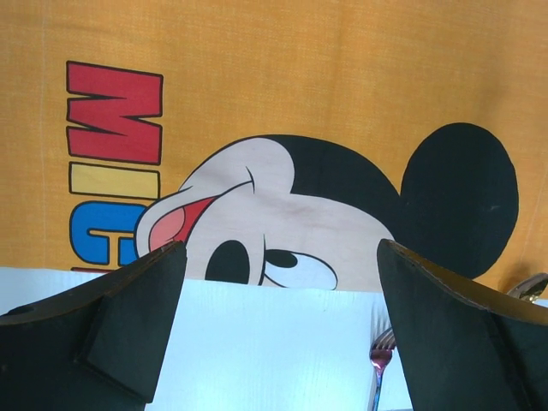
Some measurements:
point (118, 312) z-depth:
90 mm
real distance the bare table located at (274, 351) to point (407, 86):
288 mm
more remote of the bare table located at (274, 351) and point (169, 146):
the bare table located at (274, 351)
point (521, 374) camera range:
61 mm
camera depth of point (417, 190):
325 mm
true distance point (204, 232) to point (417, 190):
208 mm
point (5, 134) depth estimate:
267 mm
